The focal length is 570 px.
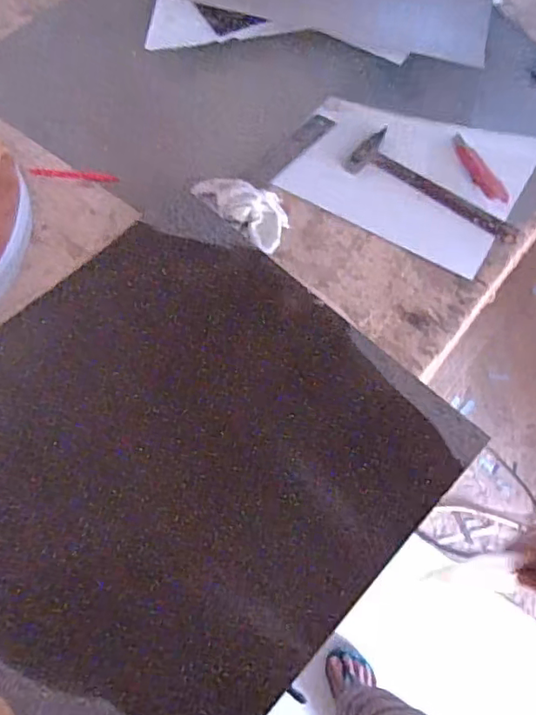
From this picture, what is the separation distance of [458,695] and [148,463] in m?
1.128

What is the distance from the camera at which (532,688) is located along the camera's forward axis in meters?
1.261

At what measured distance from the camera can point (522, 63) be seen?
94.6 centimetres

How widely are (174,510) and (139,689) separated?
161 mm

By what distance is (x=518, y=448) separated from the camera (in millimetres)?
1511

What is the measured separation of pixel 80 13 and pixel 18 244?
550 mm

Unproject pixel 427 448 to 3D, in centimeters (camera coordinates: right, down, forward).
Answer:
(17.2, 9.8, 61.1)

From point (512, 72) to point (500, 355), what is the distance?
0.786m

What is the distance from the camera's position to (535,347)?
1.500 metres

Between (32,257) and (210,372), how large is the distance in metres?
0.330

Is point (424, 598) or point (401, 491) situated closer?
point (401, 491)

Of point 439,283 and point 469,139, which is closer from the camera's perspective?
point 439,283

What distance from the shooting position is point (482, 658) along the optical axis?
1.320 metres

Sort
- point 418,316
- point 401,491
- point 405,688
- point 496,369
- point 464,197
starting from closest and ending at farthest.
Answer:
point 401,491 < point 418,316 < point 464,197 < point 405,688 < point 496,369

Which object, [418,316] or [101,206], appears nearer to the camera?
[418,316]

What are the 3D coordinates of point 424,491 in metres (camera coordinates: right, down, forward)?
(0.166, 0.143, 0.604)

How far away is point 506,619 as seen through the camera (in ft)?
4.291

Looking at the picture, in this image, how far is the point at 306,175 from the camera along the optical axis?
2.842ft

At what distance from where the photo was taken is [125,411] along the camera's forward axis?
605 mm

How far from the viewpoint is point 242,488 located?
59.9 cm

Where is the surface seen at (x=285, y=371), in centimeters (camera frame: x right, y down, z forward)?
(2.0, 1.6, 63.9)

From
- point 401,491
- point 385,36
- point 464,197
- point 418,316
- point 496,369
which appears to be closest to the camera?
point 401,491

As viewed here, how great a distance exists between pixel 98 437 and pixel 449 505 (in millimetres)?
1128
